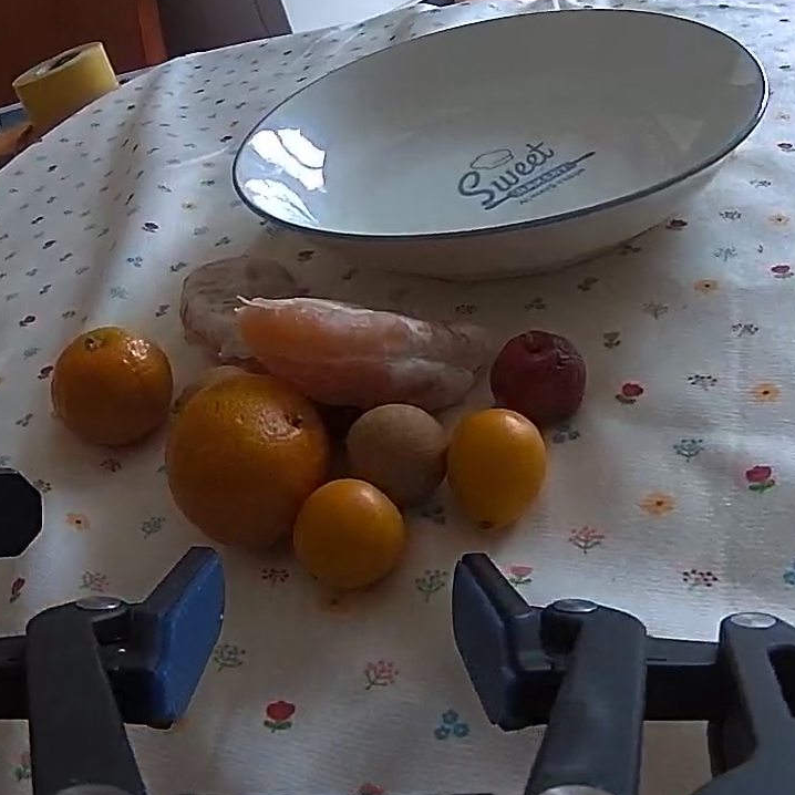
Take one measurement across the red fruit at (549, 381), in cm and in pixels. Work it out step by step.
True size: about 2.5 cm
Endpoints: (496, 355), (583, 398)
Size in pixels = sqrt((583 - 496)^2 + (398 - 355)^2) = 97 px
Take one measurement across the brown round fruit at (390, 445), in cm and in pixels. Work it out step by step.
True size: about 2.5 cm
Endpoints: (354, 422), (442, 478)
Size in pixels = sqrt((442 - 354)^2 + (478 - 422)^2) = 104 px
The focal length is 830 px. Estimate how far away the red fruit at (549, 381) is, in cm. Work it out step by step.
Distance from the camera = focal length * true size / size in pixels = 830 * 2.5 / 97 = 21.4 cm
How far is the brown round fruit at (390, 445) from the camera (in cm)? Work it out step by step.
Distance from the camera = focal length * true size / size in pixels = 830 * 2.5 / 104 = 20.0 cm
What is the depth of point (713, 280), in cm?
23.7
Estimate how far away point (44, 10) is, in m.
1.17
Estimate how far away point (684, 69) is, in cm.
30.0
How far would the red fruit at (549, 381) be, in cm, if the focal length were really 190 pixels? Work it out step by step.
Distance from the camera = focal length * true size / size in pixels = 190 * 2.5 / 97 = 4.9 cm
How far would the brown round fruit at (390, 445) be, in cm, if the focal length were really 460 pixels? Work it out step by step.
Distance from the camera = focal length * true size / size in pixels = 460 * 2.5 / 104 = 11.1 cm
